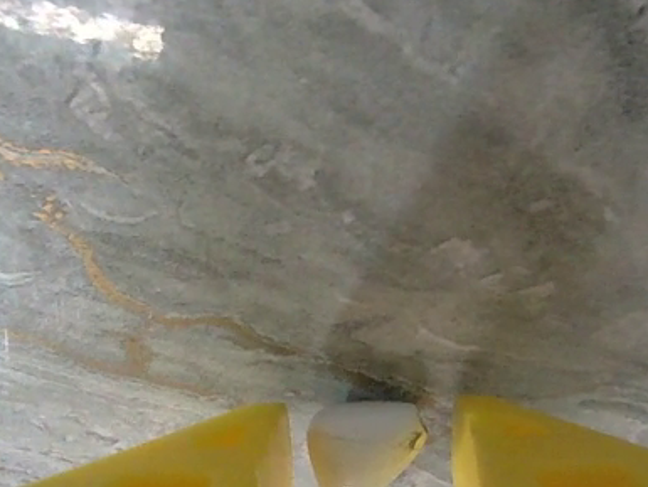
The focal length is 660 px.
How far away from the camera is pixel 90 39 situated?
61mm

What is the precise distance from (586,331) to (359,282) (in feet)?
0.10

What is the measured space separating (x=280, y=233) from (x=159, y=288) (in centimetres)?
1.9

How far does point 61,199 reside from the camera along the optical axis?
7.5cm

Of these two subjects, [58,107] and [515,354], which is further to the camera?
[515,354]

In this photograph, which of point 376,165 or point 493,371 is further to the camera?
point 493,371

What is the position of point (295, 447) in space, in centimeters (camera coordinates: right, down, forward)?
(-0.4, 3.2, 10.9)

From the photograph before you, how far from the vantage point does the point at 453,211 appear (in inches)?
2.79

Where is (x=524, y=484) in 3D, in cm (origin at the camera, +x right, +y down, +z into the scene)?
(2.0, 2.4, 6.8)

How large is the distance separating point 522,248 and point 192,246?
38mm

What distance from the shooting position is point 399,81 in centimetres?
6.0

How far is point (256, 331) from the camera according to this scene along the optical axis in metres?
0.09

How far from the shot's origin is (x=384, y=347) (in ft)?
0.29

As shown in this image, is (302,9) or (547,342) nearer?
(302,9)

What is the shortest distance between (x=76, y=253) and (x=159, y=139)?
2.2cm

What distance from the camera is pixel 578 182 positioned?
6.6cm

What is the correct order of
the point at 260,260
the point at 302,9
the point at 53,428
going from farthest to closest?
the point at 53,428
the point at 260,260
the point at 302,9

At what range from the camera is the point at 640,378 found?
8.8 cm

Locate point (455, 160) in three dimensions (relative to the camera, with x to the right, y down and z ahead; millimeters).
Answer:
(13, -8, 66)

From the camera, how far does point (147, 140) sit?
68mm

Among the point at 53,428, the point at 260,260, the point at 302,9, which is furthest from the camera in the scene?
the point at 53,428
